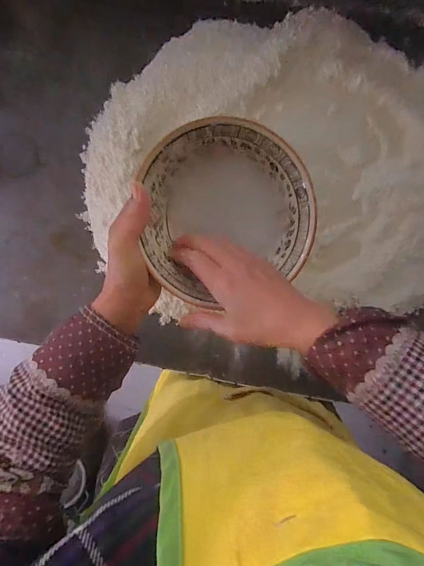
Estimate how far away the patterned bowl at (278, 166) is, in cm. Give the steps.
Opposite edges: (216, 116), (216, 309)
Actual size ≈ 22.1 cm
Apparent size = 309 - 116 = 193 px
Focal length ≈ 320 px
Depth = focal length * actual size / apparent size = 320 * 22.1 / 193 = 36.6 cm
